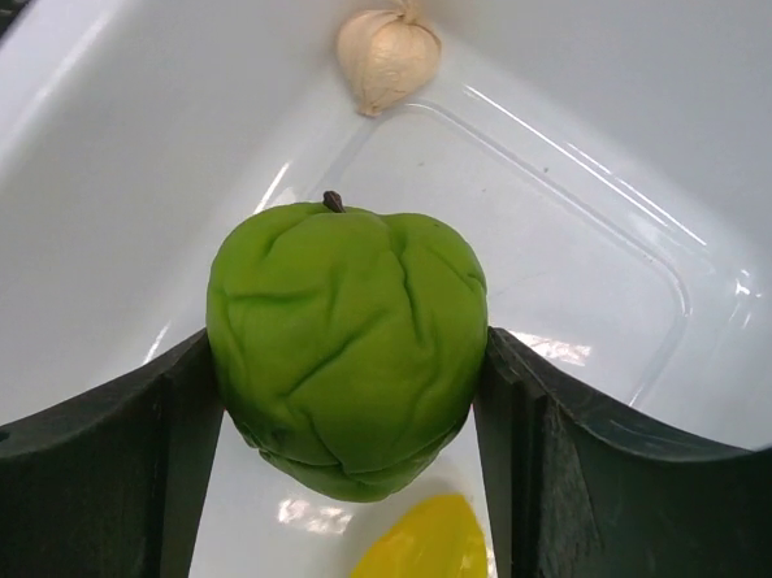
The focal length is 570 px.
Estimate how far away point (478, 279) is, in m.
0.126
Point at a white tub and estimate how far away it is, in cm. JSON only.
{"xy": [663, 137], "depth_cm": 26.6}
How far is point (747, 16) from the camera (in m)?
0.189
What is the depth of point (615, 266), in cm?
29.1
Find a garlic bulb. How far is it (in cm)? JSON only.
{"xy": [387, 44], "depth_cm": 26.0}
